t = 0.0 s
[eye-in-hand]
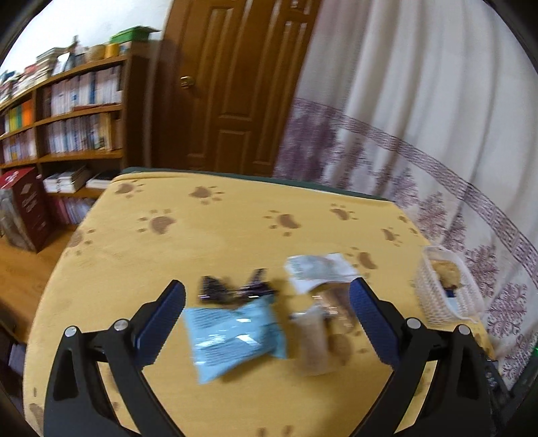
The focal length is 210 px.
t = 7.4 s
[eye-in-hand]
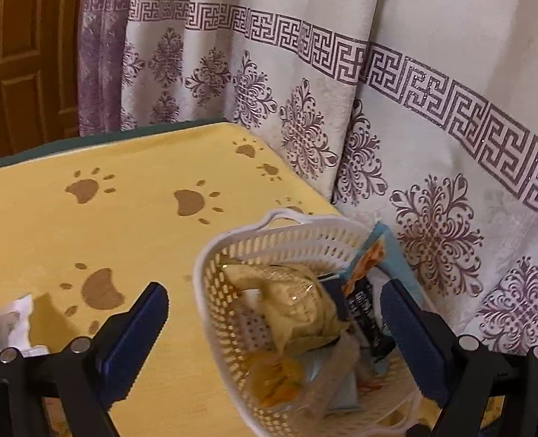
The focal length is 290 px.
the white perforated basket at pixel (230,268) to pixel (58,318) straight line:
160 mm
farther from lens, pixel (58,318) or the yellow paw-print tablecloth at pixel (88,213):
The yellow paw-print tablecloth at pixel (88,213)
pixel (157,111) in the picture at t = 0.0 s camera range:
965 mm
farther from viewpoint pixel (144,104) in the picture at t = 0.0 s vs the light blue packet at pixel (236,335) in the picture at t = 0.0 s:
Pixel (144,104) in the picture at t = 0.0 s
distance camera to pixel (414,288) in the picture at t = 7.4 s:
205 mm
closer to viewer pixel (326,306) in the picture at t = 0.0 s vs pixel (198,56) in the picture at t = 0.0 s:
Pixel (326,306) in the picture at t = 0.0 s
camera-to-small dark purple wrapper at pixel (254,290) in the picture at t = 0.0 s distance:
228 mm
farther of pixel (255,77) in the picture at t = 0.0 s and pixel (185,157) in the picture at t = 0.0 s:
Pixel (185,157) in the picture at t = 0.0 s
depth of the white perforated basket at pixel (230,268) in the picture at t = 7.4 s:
203 mm
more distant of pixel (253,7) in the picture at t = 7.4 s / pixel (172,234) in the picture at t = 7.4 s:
Pixel (253,7) in the picture at t = 7.4 s
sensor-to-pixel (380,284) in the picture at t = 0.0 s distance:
307 mm
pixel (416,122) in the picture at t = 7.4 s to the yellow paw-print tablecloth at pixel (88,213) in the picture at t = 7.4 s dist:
358 mm
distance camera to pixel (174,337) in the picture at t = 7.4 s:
213 mm
